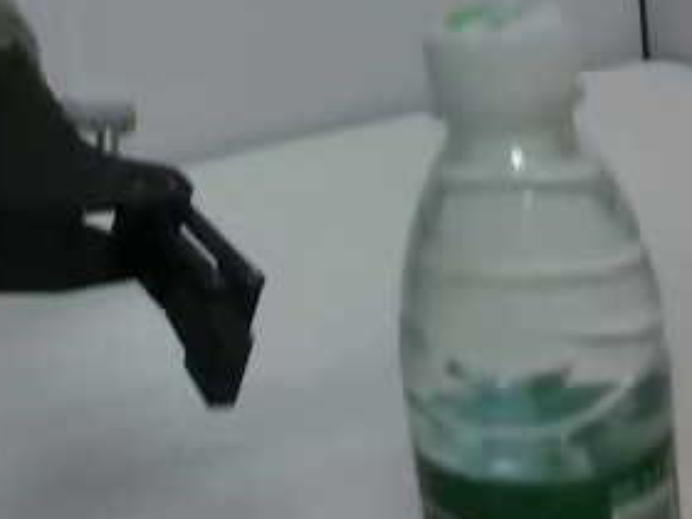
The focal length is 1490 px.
[request] Pick the farther one: the spot at <542, 384> or the spot at <253, 475>.
[reply] the spot at <253, 475>
[request] Guess how far the bottle at <540, 413> is from the lens.
[reply] 31.6 centimetres
[request] Need depth of the spot at <142, 367> from the camera.
[reply] 61.8 centimetres
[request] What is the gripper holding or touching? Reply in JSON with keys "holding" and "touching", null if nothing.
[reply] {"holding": null, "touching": null}
[request] From the camera, how far is the spot at <357, 458>?
[reply] 51.5 centimetres
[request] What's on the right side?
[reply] A clear plastic bottle with a white cap
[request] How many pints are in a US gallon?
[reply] There are 8 pints in a US gallon.
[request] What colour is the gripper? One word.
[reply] Black
